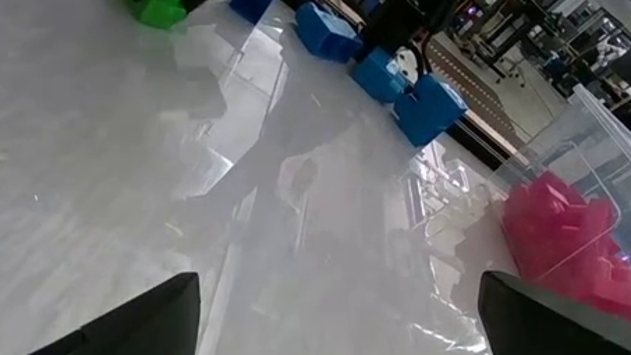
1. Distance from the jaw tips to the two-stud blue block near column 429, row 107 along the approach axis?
The two-stud blue block near column 429, row 107: 16 inches.
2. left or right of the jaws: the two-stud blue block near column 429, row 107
Looks like right.
